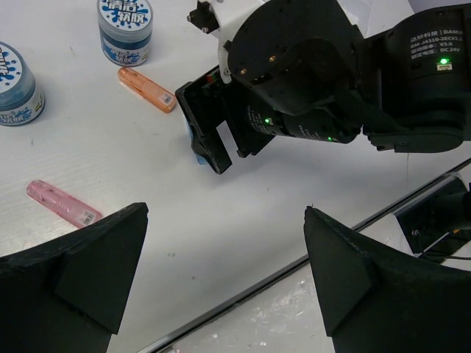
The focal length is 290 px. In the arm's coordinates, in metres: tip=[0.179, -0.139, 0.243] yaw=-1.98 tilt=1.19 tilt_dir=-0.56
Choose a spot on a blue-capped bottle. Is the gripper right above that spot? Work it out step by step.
Blue-capped bottle: pixel (125, 20)
Where the gripper would land: (165, 240)
Error right in the image ~ -0.075 m
Error up in the image ~ 0.246 m
Image right, in the arm's axes = (cos(yaw), sin(yaw)) = (cos(-1.98), sin(-1.98)) = (-0.398, -0.917)
Image up, in the arm's axes = (-sin(yaw), cos(yaw)) = (0.917, -0.398)
Move = error right * image right + error up * image up = -0.075 * (-0.398, -0.917) + 0.246 * (0.917, -0.398) = (0.255, -0.029) m
Target = tip + move = (0.179, -0.139) + (0.255, -0.029) = (0.434, -0.168) m
Length of the move = sqrt(0.255**2 + (-0.029)**2) = 0.257 m
Lined up (within 0.02 m)? 0.257 >= 0.02, so no
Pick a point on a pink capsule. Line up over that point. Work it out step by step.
Pink capsule: pixel (66, 206)
Where the gripper would land: (165, 240)
Error right in the image ~ -0.114 m
Error up in the image ~ 0.032 m
Image right, in the arm's axes = (cos(yaw), sin(yaw)) = (cos(-1.98), sin(-1.98)) = (-0.398, -0.917)
Image up, in the arm's axes = (-sin(yaw), cos(yaw)) = (0.917, -0.398)
Move = error right * image right + error up * image up = -0.114 * (-0.398, -0.917) + 0.032 * (0.917, -0.398) = (0.075, 0.092) m
Target = tip + move = (0.179, -0.139) + (0.075, 0.092) = (0.254, -0.047) m
Length of the move = sqrt(0.075**2 + 0.092**2) = 0.119 m
Lined up before the move (within 0.02 m)? 0.119 >= 0.02, so no
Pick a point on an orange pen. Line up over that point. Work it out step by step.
Orange pen: pixel (136, 81)
Where the gripper would land: (165, 240)
Error right in the image ~ -0.056 m
Error up in the image ~ 0.205 m
Image right, in the arm's axes = (cos(yaw), sin(yaw)) = (cos(-1.98), sin(-1.98)) = (-0.398, -0.917)
Image up, in the arm's axes = (-sin(yaw), cos(yaw)) = (0.917, -0.398)
Move = error right * image right + error up * image up = -0.056 * (-0.398, -0.917) + 0.205 * (0.917, -0.398) = (0.210, -0.030) m
Target = tip + move = (0.179, -0.139) + (0.210, -0.030) = (0.389, -0.169) m
Length of the move = sqrt(0.210**2 + (-0.030)**2) = 0.212 m
Lined up before the move (within 0.02 m)? 0.212 >= 0.02, so no
